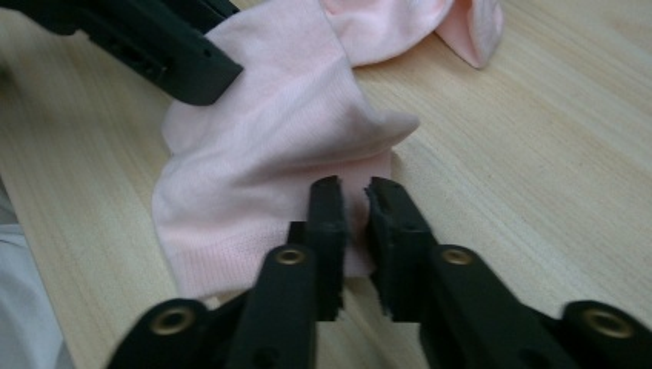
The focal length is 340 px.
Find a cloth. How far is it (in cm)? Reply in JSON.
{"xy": [292, 129], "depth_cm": 7.9}
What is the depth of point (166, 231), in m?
0.10
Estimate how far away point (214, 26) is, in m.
0.10
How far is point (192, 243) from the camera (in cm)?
9.3
